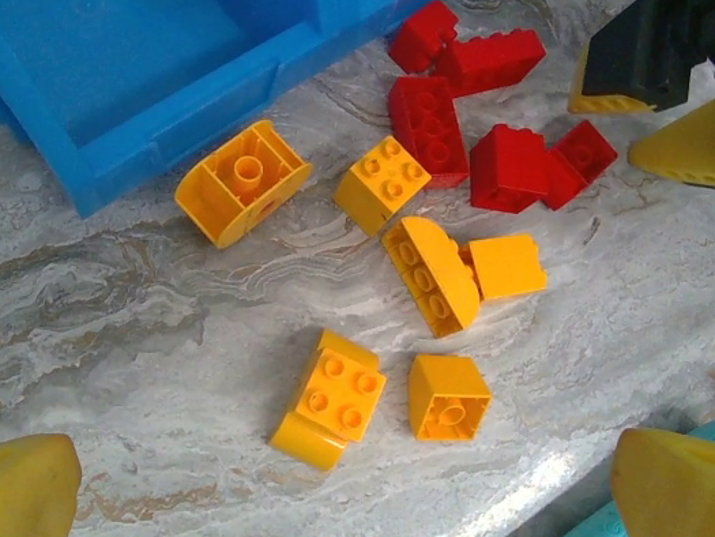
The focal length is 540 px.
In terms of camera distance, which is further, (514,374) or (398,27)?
(398,27)

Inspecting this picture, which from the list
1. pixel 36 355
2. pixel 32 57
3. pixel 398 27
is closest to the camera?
pixel 36 355

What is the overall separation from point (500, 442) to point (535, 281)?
88 millimetres

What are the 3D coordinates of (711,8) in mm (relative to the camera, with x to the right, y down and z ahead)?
(177, -130, 271)

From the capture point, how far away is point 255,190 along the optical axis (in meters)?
0.255

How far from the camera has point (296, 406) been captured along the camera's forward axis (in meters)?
0.230

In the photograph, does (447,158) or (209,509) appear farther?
(447,158)

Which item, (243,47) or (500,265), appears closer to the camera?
(500,265)

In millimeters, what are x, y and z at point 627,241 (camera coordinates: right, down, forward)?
(174, -17, 352)

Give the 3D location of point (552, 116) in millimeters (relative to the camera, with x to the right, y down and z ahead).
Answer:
(131, -102, 363)

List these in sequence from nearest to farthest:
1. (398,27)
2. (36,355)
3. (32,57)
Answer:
(36,355) → (32,57) → (398,27)

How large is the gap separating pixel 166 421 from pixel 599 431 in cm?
23.5

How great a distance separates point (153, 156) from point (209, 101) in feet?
0.115

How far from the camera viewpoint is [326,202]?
0.981ft

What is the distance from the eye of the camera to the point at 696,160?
332mm

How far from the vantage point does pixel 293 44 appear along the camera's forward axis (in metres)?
0.255

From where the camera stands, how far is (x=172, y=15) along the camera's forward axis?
0.981 feet

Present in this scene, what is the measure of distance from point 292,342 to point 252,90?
0.126 metres

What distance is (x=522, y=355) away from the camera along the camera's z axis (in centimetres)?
30.8

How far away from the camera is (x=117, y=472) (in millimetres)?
235

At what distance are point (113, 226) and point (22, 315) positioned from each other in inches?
2.30

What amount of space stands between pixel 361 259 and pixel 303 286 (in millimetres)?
37

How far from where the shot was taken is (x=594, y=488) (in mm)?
298
